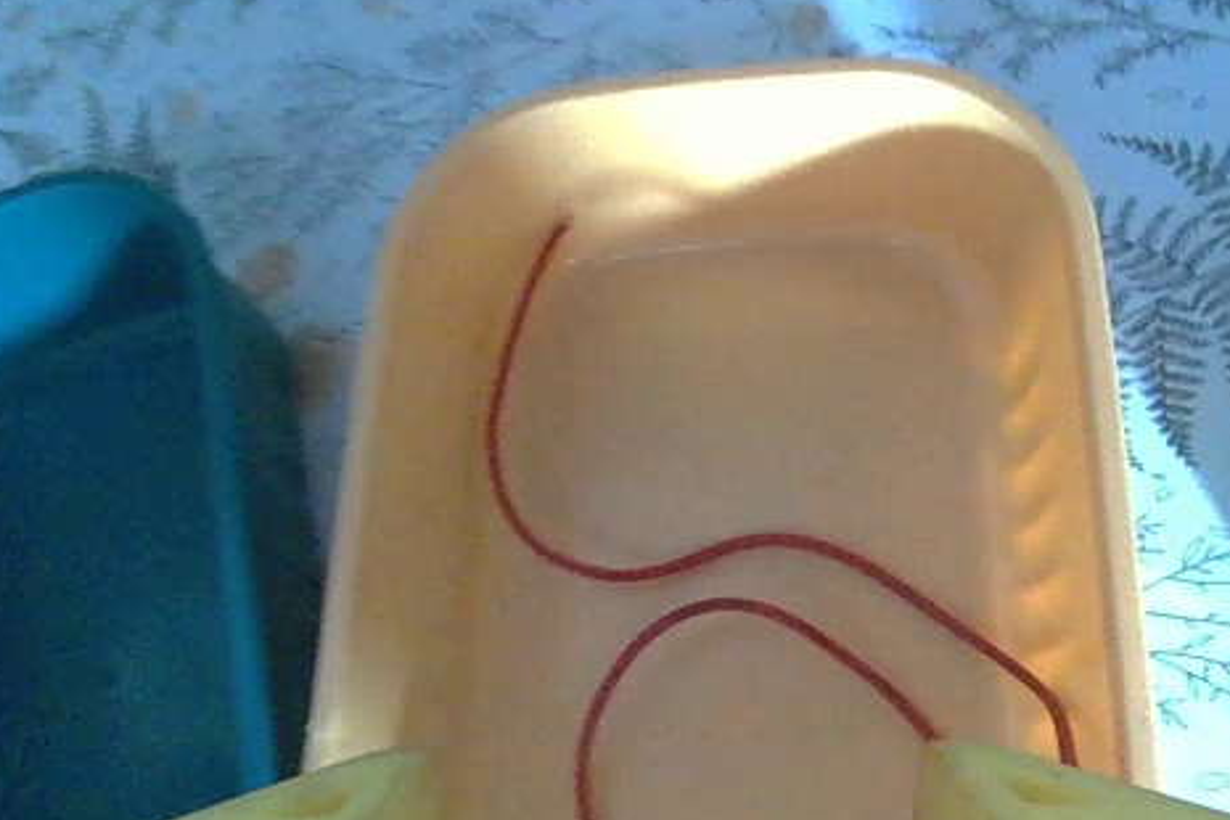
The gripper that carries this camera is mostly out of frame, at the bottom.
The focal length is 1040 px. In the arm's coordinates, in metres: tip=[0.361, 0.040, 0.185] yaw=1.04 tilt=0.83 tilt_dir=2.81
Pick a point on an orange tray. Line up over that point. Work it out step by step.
Orange tray: pixel (821, 316)
Spot straight below the gripper: (821, 801)
Offset right in the image ≈ 0.009 m
Offset up in the image ≈ 0.126 m
Image right, in the arm's axes = (cos(yaw), sin(yaw)) = (cos(1.04), sin(1.04)) = (0.506, 0.862)
Image up, in the arm's axes = (-sin(yaw), cos(yaw)) = (-0.862, 0.506)
Move = offset right × image right + offset up × image up = 0.009 × (0.506, 0.862) + 0.126 × (-0.862, 0.506) = (-0.104, 0.072) m
Goal = tip + move = (0.361, 0.040) + (-0.104, 0.072) = (0.257, 0.112) m
Distance to move = √((-0.104)² + 0.072²) = 0.126 m
Lined up before the move (within 0.02 m)? 0.126 ≥ 0.02, so no
